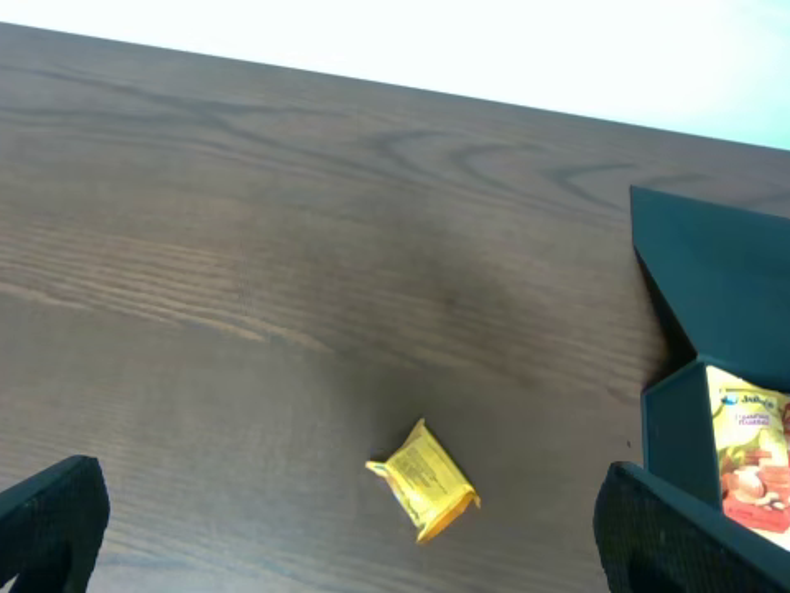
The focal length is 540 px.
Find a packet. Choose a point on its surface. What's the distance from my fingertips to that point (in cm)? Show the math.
Where the fingertips would meet: pixel (342, 486), depth ≈ 9.5 cm
Packet: pixel (433, 491), depth ≈ 39.0 cm
Ahead = object depth − fingertip depth = 39.0 − 9.5 = 29.5 cm
Right of the fingertips ≈ 6.4 cm
Down from the fingertips ≈ 10.8 cm
Straight-line distance = √(ahead² + right² + down²) = √(29.5² + 6.4² + 10.8²) = 32.1 cm
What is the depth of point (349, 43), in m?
0.607
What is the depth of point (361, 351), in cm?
46.8
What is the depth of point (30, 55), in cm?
62.2
